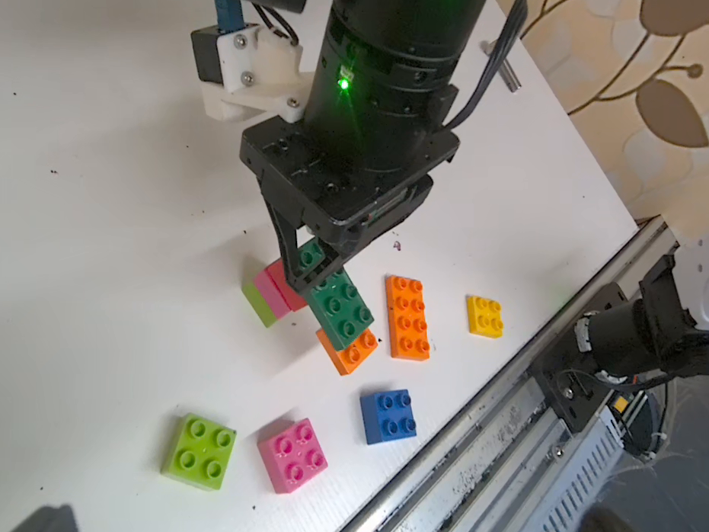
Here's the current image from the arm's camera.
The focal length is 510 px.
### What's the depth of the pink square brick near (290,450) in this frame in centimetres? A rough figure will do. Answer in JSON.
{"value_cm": 31}

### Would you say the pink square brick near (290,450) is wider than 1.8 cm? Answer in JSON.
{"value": true}

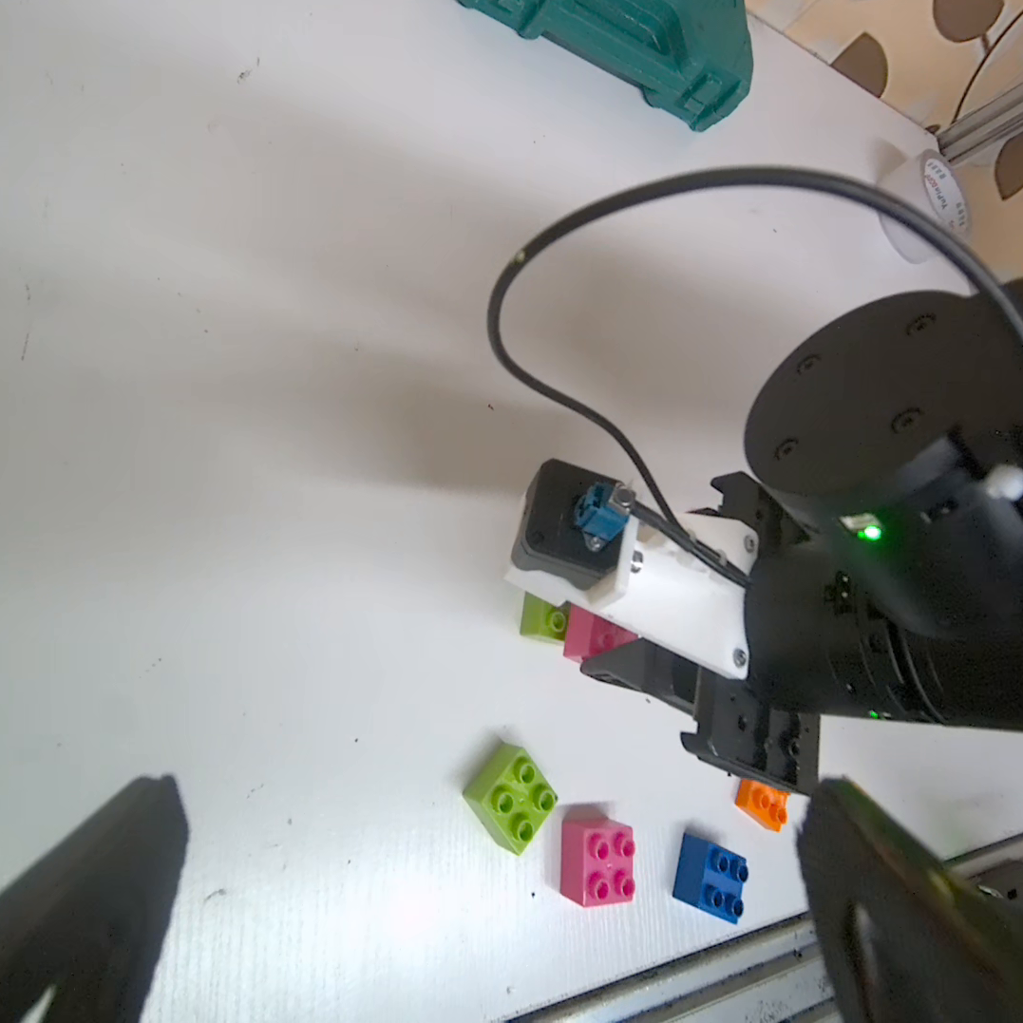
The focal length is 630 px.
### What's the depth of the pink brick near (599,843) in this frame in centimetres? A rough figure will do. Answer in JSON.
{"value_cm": 31}

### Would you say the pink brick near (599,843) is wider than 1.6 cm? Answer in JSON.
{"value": true}

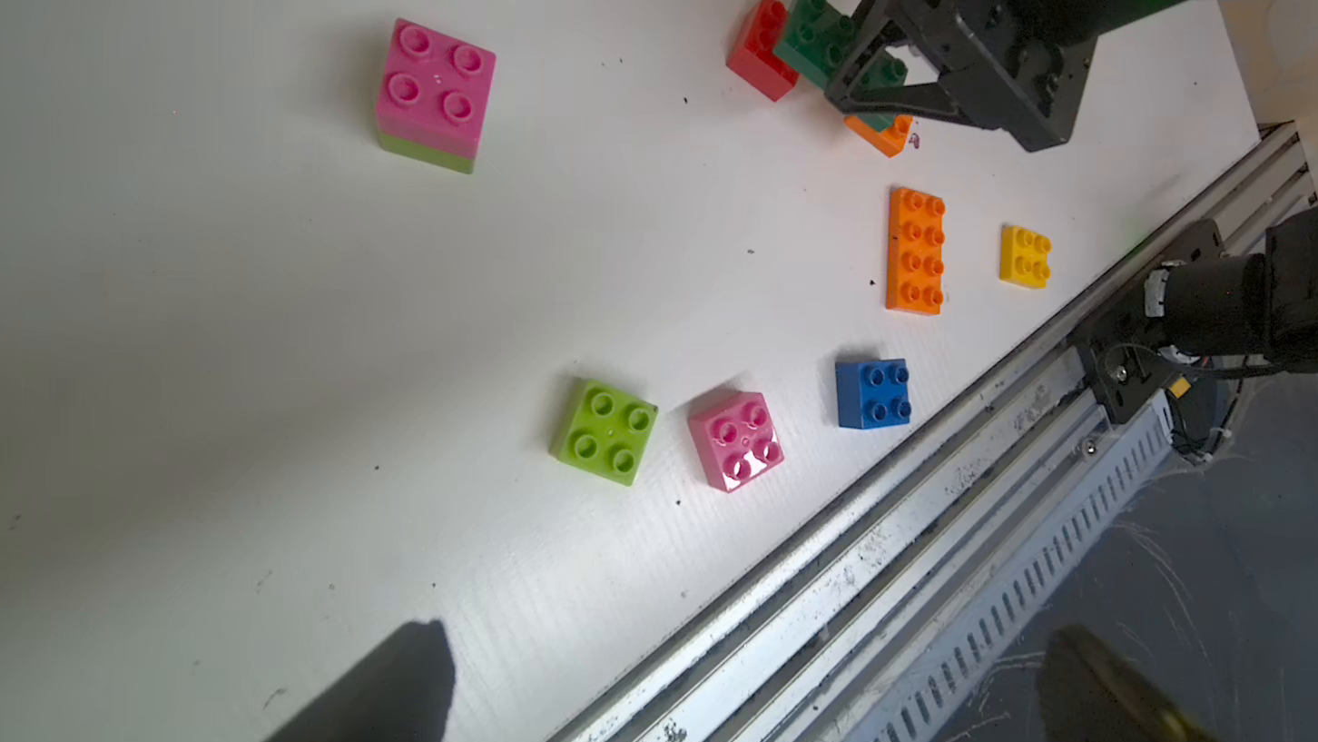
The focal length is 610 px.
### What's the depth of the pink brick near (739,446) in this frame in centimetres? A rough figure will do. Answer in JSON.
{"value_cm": 27}

